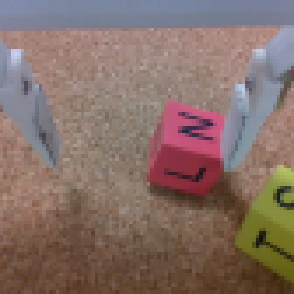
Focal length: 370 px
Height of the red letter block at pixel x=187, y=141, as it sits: 0.041m
